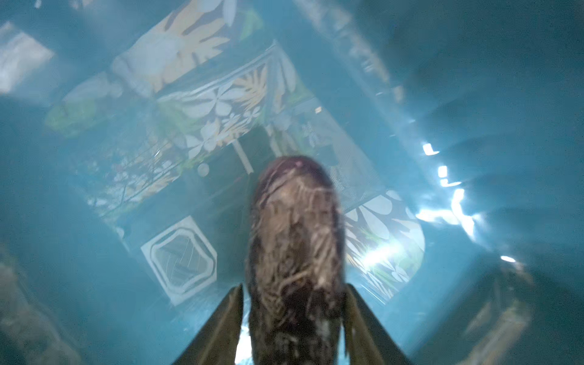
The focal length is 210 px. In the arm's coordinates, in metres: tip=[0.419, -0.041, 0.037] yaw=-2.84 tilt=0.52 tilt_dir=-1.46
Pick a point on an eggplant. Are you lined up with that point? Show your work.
Eggplant: at (293, 252)
Where the gripper would land: (291, 298)
Gap right in the picture ≈ -0.002 m
Gap up in the picture ≈ 0.026 m
Picture right, in the arm's axes = (cos(yaw), sin(yaw)) = (cos(-2.84), sin(-2.84)) = (-0.955, -0.297)
Picture up, in the arm's axes = (-sin(yaw), cos(yaw)) = (0.297, -0.955)
Move = gap right × picture right + gap up × picture up = -0.002 × (-0.955, -0.297) + 0.026 × (0.297, -0.955) = (0.010, -0.024) m
Goal = tip + move = (0.419, -0.041) + (0.010, -0.024) = (0.429, -0.065) m
Length of the move = √(0.010² + (-0.024)²) = 0.026 m
Lined up (within 0.02 m)? 0.026 ≥ 0.02, so no
